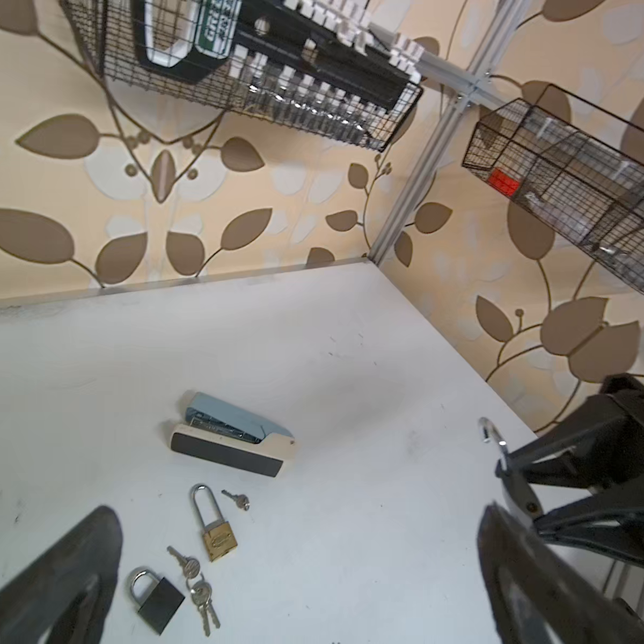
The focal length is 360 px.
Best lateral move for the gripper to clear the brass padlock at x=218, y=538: right.
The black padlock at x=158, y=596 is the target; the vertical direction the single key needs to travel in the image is down.
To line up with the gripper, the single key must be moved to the right in this image.
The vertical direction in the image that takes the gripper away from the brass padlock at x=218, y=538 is up.
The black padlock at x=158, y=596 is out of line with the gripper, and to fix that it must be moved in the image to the right.
